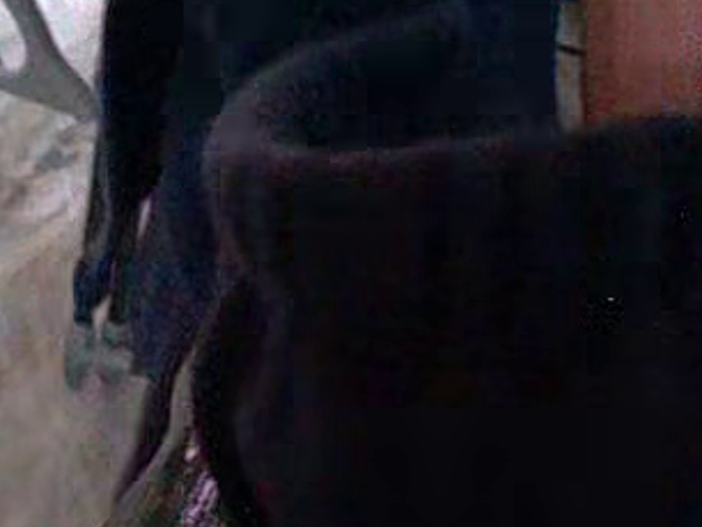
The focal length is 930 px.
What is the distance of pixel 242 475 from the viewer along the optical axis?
0.06 metres

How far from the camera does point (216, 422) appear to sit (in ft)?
0.20

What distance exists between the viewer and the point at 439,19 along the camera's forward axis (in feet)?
0.25

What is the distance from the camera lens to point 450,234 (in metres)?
0.06

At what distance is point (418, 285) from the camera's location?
5.6cm

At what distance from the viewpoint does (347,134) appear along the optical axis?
72 millimetres

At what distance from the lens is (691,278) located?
55mm

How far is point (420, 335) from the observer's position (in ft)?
0.18

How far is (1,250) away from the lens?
89.7cm
